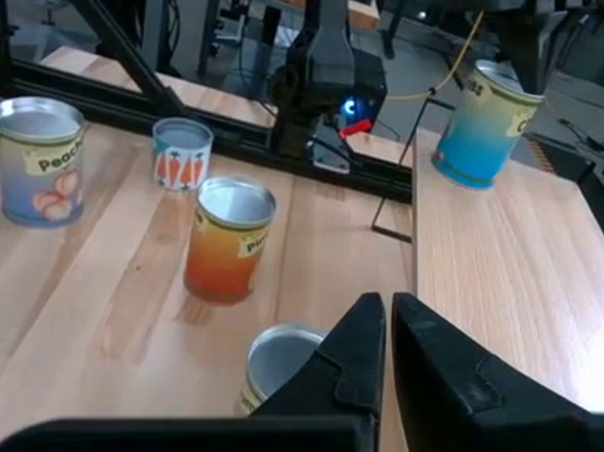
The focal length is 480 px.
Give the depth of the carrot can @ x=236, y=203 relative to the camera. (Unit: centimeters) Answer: About 40.4 cm
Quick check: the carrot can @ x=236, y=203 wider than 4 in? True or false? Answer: False
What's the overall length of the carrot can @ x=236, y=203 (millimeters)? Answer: About 113 mm
